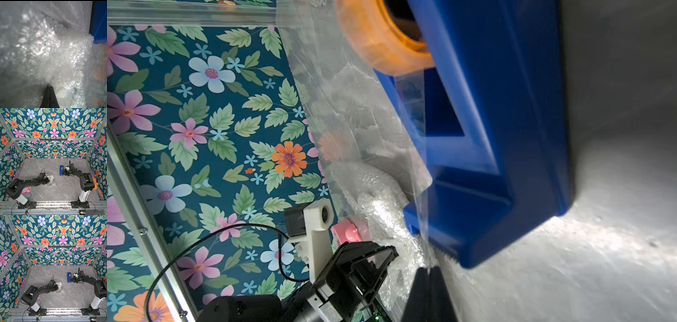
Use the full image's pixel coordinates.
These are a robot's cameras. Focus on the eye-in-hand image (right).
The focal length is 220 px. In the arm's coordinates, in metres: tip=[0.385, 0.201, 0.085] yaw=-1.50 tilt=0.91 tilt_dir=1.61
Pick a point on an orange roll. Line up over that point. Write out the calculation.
Orange roll: at (371, 31)
Spot straight below the gripper: (513, 210)
Gap right in the image ~ -0.020 m
Gap up in the image ~ 0.090 m
Image right, in the arm's axes = (cos(yaw), sin(yaw)) = (cos(-1.50), sin(-1.50)) = (0.071, -0.997)
Image up, in the arm's axes = (-sin(yaw), cos(yaw)) = (0.997, 0.071)
Move = gap right * image right + gap up * image up = -0.020 * (0.071, -0.997) + 0.090 * (0.997, 0.071) = (0.088, 0.026) m
Goal = tip + move = (0.385, 0.201) + (0.088, 0.026) = (0.473, 0.227) m
Length of the move = sqrt(0.088**2 + 0.026**2) = 0.092 m
Already lined up (within 0.02 m)? 0.092 >= 0.02, so no
